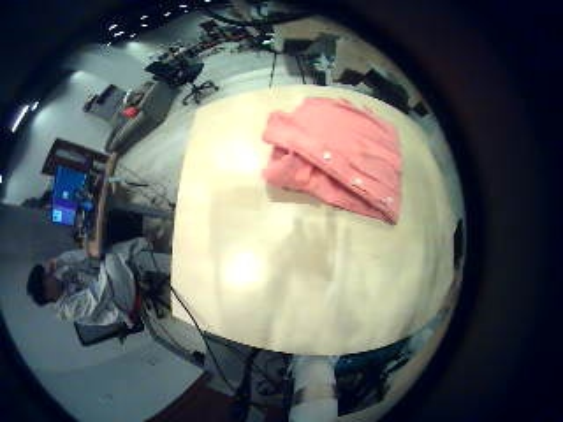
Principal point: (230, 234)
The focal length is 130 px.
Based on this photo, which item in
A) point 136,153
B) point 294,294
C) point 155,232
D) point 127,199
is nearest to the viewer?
point 294,294

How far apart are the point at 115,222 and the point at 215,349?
184.0cm

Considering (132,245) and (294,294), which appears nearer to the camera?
(294,294)

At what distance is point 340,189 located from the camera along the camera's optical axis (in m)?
0.18

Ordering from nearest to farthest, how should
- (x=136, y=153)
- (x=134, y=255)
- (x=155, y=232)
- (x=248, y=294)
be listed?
(x=248, y=294), (x=134, y=255), (x=155, y=232), (x=136, y=153)

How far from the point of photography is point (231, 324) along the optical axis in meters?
0.28

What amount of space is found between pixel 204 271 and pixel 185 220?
15.0 centimetres

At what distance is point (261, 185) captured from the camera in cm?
27.4

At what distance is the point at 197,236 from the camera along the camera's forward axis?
33.4 cm

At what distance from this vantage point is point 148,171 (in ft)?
6.00

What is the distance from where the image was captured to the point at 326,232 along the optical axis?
0.705 ft

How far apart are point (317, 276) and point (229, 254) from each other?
18.9 centimetres

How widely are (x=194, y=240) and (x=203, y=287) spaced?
0.12m

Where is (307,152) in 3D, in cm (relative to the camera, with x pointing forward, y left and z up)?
(16.9, -12.2, 13.1)

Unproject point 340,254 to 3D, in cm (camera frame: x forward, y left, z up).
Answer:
(20.1, -20.7, -3.8)

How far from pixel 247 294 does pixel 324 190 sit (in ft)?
0.84

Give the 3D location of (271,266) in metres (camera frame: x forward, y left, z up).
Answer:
(0.254, -0.084, -0.066)

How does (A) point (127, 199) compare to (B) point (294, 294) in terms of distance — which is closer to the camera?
(B) point (294, 294)

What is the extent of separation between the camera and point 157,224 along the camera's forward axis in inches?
52.10

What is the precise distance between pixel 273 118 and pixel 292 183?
0.14 meters

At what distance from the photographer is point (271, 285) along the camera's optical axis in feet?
0.82

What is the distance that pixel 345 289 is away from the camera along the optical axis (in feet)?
0.62

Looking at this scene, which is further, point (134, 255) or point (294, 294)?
point (134, 255)
